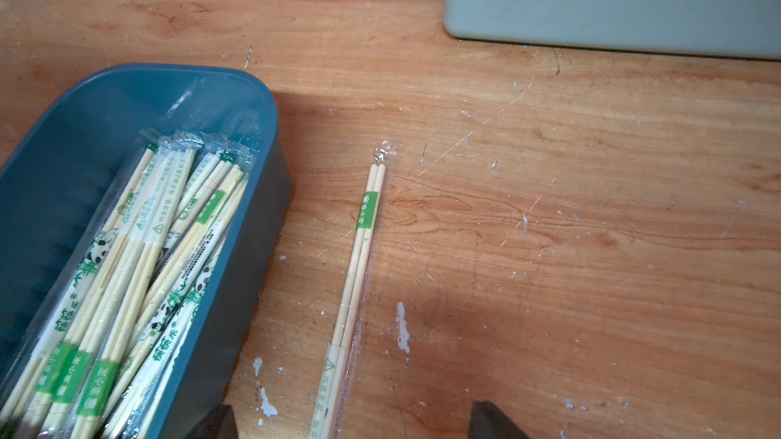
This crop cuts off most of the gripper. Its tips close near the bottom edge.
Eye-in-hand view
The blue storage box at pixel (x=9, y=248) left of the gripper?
Yes
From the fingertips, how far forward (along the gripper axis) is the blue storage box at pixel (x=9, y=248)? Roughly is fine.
0.10 m
